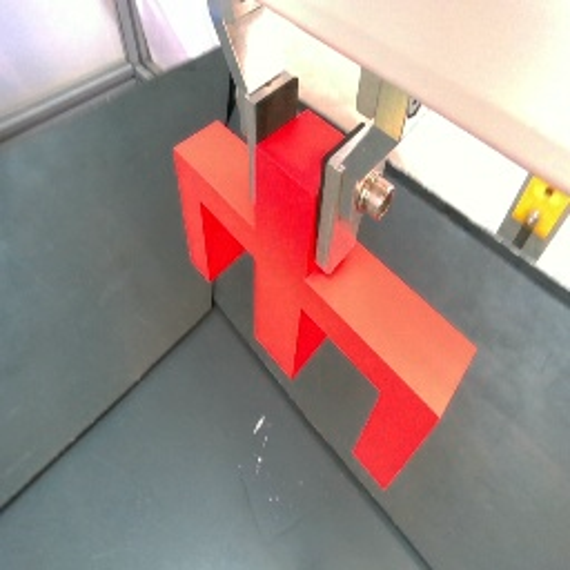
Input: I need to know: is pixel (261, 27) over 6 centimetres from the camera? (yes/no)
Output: Yes.
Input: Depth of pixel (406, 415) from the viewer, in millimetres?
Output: Roughly 139 millimetres.
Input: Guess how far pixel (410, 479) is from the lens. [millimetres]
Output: Roughly 314 millimetres.
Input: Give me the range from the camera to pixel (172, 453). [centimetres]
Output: Roughly 35.3 centimetres.
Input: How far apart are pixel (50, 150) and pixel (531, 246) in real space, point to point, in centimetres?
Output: Roughly 44.5 centimetres.
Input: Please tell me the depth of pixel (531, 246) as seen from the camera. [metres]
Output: Roughly 0.303 metres.
